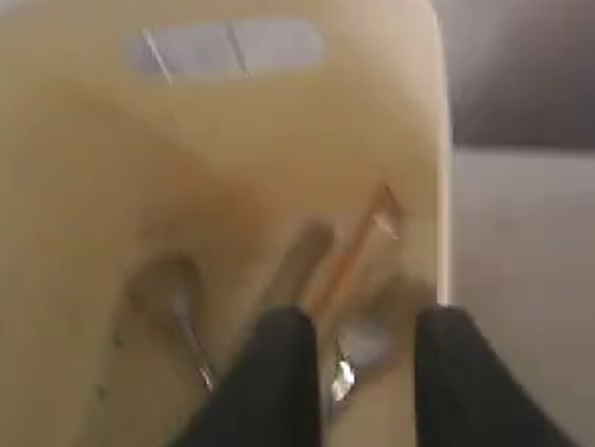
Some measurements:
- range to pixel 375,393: 42 centimetres
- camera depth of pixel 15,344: 43 centimetres
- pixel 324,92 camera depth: 40 centimetres
